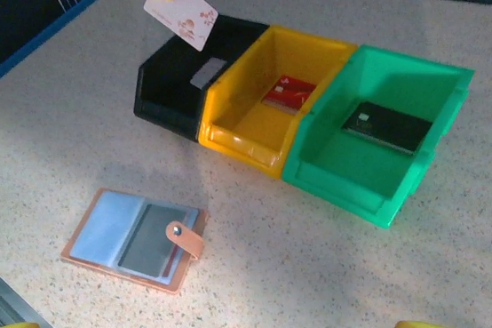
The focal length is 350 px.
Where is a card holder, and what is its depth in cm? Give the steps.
Pixel: (141, 240)
Edge pixels: (124, 278), (147, 199)
Span in pixels = √((147 − 124)² + (278 − 199)²) = 82 px
Actual span ≈ 10.2 cm
Distance from the camera = focal length × actual span / span in pixels = 350 × 10.2 / 82 = 43.5 cm
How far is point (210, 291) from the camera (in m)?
0.366
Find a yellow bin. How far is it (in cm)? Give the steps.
Pixel: (279, 49)
Edge pixels: (230, 156), (303, 33)
Span in pixels = √((303 − 230)² + (156 − 33)²) = 143 px
Actual span ≈ 18.3 cm
Distance from the camera = focal length × actual span / span in pixels = 350 × 18.3 / 143 = 44.8 cm
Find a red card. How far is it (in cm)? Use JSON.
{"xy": [289, 93], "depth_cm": 47.8}
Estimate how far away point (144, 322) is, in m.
0.361
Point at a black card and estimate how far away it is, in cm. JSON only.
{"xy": [385, 126], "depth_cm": 41.9}
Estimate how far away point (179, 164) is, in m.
0.467
